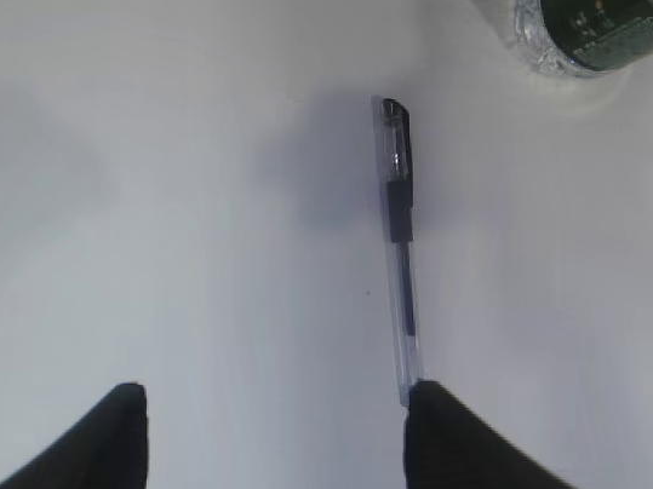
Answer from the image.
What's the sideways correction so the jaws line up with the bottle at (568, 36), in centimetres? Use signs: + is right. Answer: 12.7
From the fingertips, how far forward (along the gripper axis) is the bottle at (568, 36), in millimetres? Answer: 178
